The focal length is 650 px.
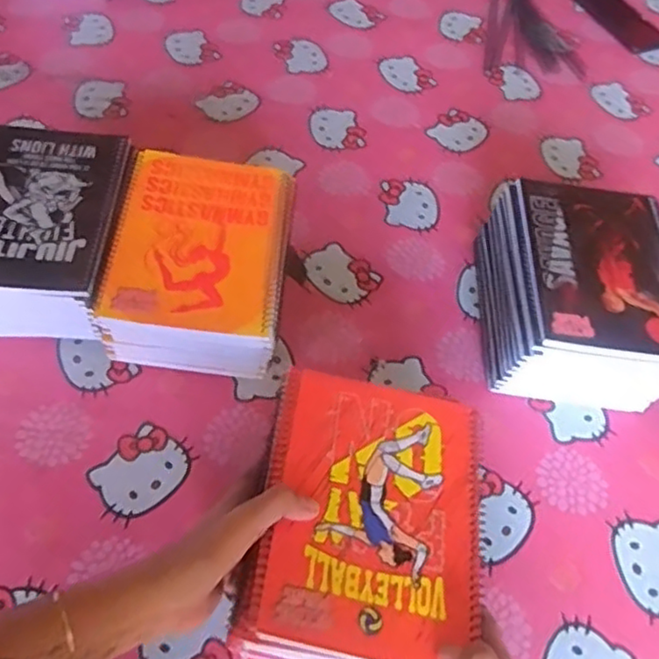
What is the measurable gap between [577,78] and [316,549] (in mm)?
853

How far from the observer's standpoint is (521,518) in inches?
25.10

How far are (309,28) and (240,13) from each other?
0.373ft

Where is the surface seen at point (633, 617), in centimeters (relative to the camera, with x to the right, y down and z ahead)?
(25.8, 24.3, 61.5)

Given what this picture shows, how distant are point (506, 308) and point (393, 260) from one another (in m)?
0.15

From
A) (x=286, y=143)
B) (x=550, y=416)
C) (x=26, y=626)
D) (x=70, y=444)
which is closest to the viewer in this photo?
(x=26, y=626)

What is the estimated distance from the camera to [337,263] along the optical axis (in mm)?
753

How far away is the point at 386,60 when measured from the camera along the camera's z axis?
3.169 feet

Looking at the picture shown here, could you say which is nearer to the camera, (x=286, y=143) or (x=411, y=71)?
(x=286, y=143)

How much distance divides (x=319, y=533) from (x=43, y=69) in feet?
2.47

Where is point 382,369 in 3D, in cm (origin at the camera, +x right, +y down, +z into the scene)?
(5.3, 3.9, 69.0)

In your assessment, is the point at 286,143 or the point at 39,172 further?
the point at 286,143

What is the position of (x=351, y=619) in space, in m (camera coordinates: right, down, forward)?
(0.013, 0.188, 0.454)

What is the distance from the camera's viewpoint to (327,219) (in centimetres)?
78.1

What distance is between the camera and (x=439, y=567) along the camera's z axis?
483mm

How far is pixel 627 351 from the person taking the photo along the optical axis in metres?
0.61

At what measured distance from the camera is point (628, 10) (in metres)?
1.11

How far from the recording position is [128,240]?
1.917 feet

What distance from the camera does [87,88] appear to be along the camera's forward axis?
845 mm

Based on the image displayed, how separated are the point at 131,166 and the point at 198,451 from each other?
28.7 centimetres

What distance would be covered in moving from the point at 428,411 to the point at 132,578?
0.26m

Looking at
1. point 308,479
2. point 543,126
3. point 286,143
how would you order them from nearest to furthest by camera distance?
point 308,479
point 286,143
point 543,126
